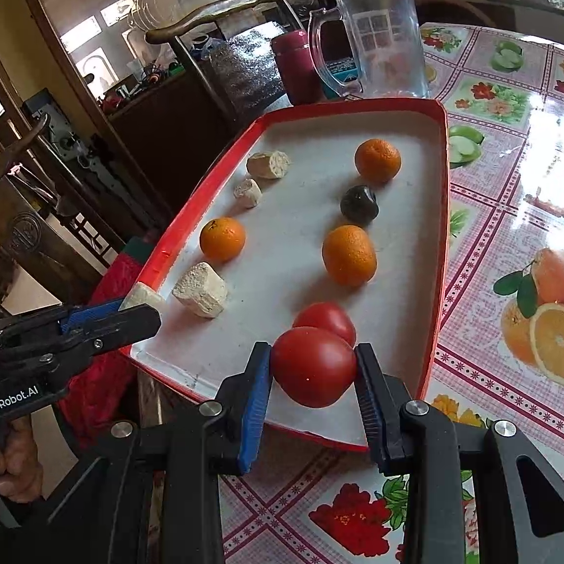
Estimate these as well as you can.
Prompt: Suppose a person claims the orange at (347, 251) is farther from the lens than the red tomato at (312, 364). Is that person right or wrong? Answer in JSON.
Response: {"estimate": "right"}

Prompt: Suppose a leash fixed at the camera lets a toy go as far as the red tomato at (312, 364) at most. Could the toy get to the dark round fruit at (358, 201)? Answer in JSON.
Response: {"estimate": "no"}

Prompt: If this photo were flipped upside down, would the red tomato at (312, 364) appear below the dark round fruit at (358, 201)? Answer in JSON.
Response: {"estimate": "no"}

